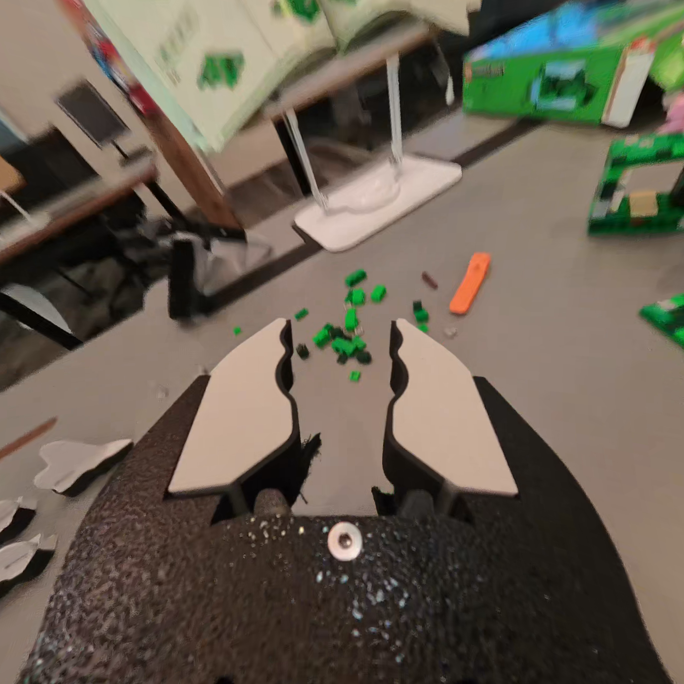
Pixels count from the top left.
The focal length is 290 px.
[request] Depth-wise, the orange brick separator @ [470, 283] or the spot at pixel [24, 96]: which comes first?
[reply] the orange brick separator @ [470, 283]
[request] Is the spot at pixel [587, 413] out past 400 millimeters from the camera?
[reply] nope
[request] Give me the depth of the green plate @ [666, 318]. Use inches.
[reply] around 7.5 inches
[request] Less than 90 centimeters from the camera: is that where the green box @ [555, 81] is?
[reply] yep
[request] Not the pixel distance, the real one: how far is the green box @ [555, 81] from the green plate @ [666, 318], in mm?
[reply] around 393 millimeters
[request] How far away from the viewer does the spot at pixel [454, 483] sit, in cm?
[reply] around 6.3 centimeters
